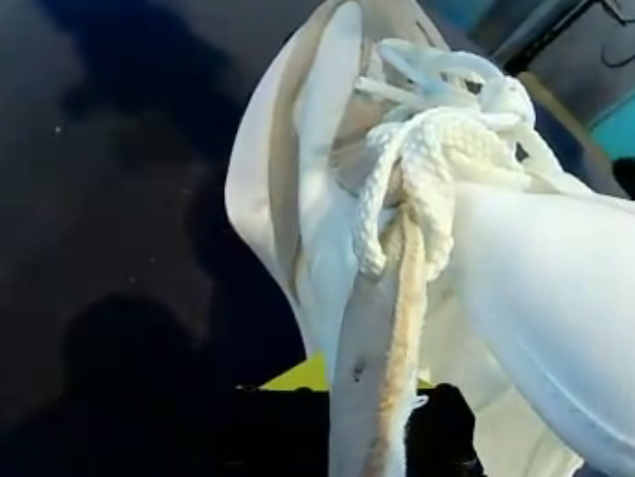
> How far into the scene is point <116, 290>, counting from the camera?
A. 326 millimeters
B. 199 millimeters
B. 199 millimeters
> If you measured from the camera, would point <588, 58> or point <199, 48> be closer?
A. point <588, 58>
B. point <199, 48>
B. point <199, 48>
> For point <76, 221> and point <291, 15>, which is farther from the camera?
A. point <76, 221>
B. point <291, 15>
B. point <291, 15>
> What distance is point <63, 65> from the camera at?
A. 138 millimeters
B. 227 millimeters
B. 227 millimeters
> What is the distance between the camera and point <269, 310>?
A. 111 millimeters
B. 462 millimeters
C. 226 millimeters
C. 226 millimeters
